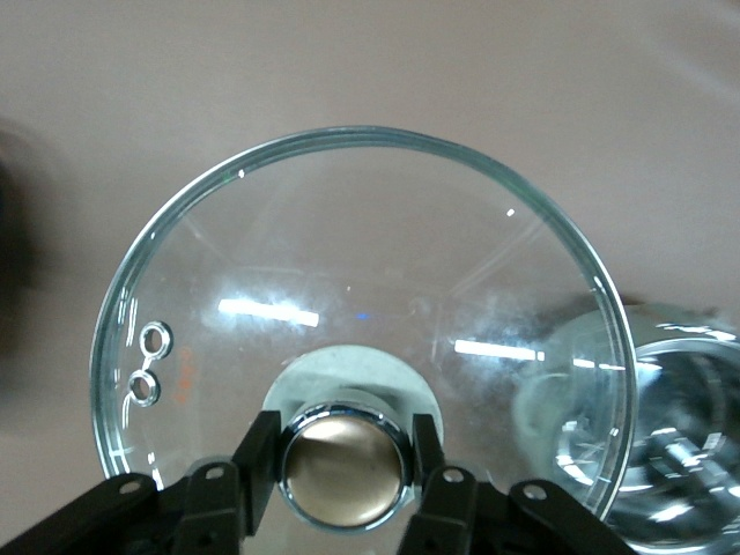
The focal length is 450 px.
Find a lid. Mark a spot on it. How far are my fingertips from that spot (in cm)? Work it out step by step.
Where the fingertips would meet: at (345, 451), depth: about 16.4 cm
Lid: at (250, 315), depth: about 22.0 cm
Ahead = object depth - fingertip depth = 22.0 - 16.4 = 5.6 cm
Right of the fingertips: about -5.0 cm
Down from the fingertips: about -4.6 cm
Straight-line distance = sqrt(ahead^2 + right^2 + down^2) = sqrt(5.6^2 + (-5.0)^2 + (-4.6)^2) = 8.8 cm
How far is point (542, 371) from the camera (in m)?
0.230
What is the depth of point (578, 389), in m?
0.218
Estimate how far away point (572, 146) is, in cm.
50.3
